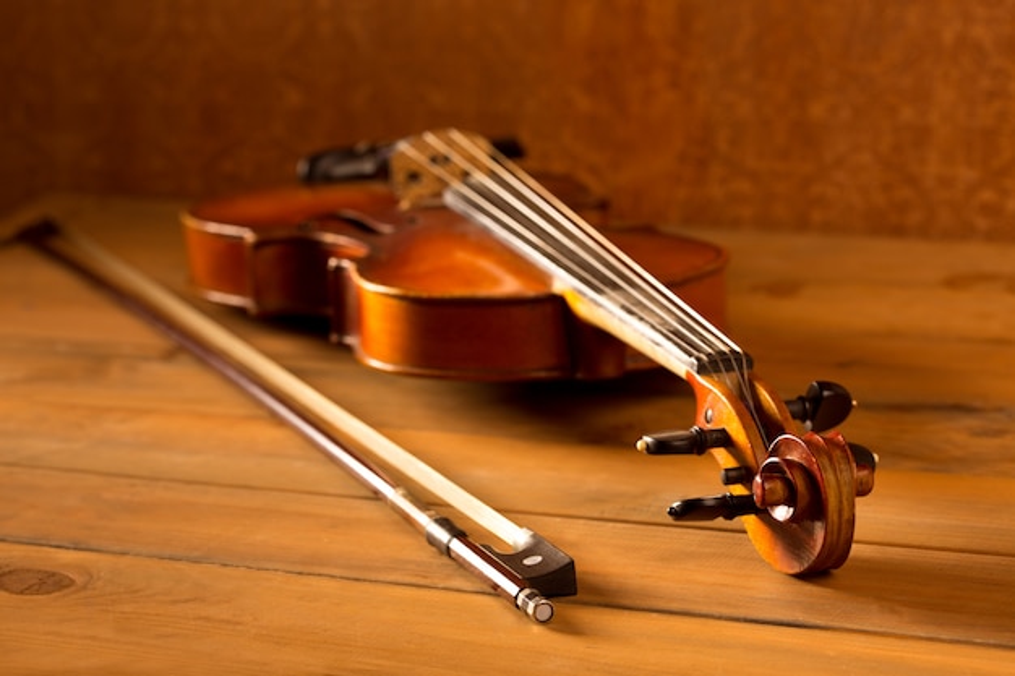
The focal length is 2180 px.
Depth reading at the bow stick?
Approximately 4.2 ft

